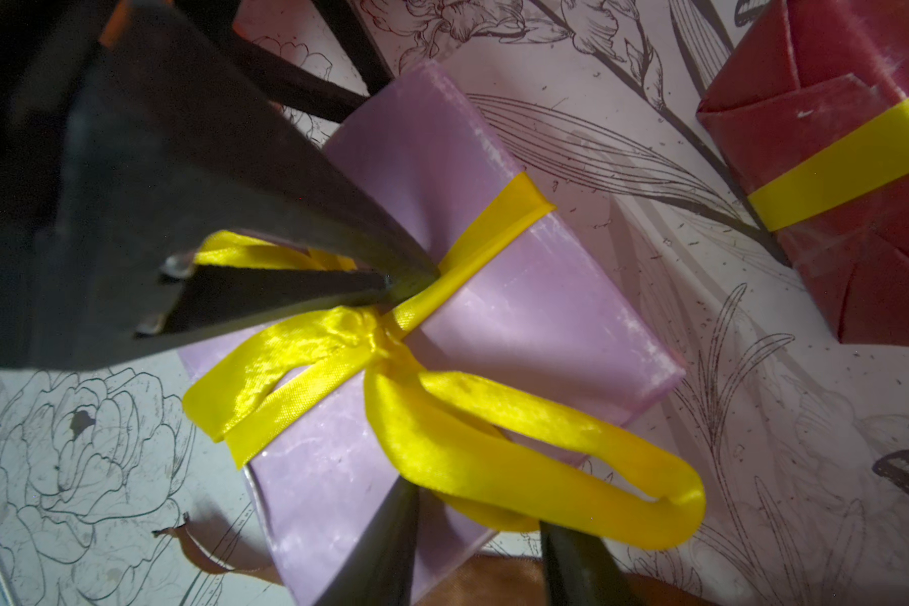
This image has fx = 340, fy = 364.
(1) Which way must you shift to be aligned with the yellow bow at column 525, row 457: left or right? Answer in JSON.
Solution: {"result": "right"}
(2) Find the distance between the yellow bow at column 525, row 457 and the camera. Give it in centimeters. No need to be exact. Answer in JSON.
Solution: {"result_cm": 8}
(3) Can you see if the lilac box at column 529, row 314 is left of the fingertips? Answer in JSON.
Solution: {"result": false}
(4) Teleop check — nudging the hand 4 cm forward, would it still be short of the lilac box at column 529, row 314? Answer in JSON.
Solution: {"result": false}
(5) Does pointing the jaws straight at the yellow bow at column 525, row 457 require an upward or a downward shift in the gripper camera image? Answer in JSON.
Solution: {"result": "up"}
